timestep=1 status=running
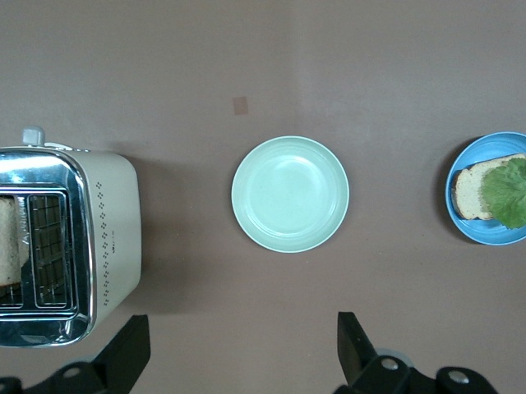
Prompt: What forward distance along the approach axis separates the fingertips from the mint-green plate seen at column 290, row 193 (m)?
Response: approximately 0.397 m

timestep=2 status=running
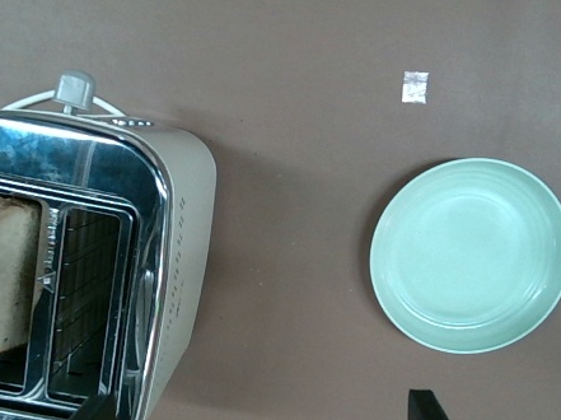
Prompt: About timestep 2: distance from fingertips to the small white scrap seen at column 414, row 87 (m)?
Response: approximately 0.386 m

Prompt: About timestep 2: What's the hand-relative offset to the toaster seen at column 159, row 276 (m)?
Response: left: 0.081 m; up: 0.008 m; forward: 0.165 m

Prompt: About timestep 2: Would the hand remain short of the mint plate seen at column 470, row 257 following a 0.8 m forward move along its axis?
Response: no

